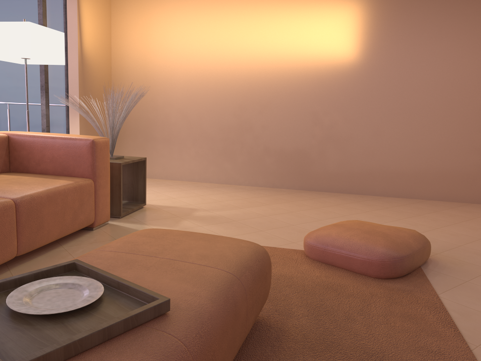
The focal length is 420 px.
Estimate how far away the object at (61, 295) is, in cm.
112.1
